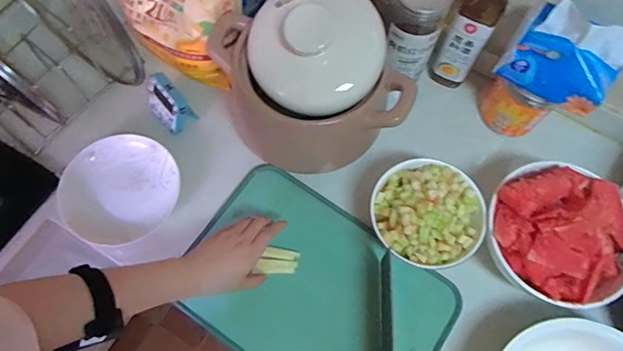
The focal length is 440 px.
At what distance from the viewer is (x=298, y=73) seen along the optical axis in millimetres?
597

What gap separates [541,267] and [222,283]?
39.9cm

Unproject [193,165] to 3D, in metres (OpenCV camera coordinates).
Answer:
(-0.190, -0.016, 0.704)

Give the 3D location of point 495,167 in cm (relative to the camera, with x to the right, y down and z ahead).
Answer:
(32.2, -1.4, 75.8)

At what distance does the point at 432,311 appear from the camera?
0.598 meters

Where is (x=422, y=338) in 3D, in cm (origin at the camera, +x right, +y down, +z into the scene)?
(15.2, 22.2, 58.5)

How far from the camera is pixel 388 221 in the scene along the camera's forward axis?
0.591m

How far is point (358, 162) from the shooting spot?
2.182 feet

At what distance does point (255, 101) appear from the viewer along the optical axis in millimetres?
633

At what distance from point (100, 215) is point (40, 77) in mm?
270

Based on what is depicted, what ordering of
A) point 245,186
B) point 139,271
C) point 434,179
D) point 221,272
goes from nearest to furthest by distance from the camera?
1. point 139,271
2. point 221,272
3. point 434,179
4. point 245,186

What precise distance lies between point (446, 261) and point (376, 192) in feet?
0.424

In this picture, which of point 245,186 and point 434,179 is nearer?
point 434,179

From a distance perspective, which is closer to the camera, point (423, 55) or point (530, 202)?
point (530, 202)

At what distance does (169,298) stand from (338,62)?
361 millimetres

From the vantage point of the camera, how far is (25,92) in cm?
59.3

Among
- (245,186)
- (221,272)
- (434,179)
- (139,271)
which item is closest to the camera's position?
(139,271)

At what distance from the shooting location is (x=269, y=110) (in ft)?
2.113

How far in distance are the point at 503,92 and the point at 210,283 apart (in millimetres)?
499

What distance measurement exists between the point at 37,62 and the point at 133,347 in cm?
82.4

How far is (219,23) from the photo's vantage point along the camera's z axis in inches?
24.26

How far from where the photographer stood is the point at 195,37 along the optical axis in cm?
62.9
